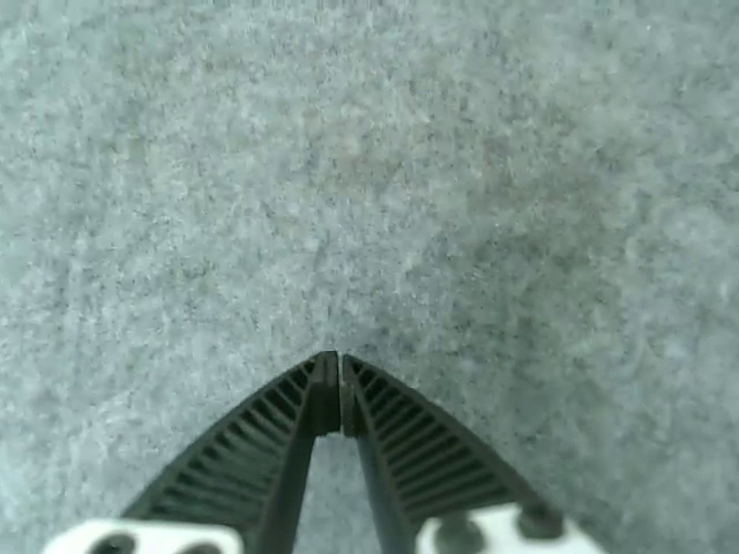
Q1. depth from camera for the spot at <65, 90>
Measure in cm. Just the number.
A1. 18.6

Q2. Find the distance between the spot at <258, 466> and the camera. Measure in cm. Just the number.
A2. 9.1

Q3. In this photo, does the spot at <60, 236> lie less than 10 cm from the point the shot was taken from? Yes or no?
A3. No.

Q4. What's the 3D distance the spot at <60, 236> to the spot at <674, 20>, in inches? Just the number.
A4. 9.0

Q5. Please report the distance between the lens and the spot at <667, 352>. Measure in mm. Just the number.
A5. 157

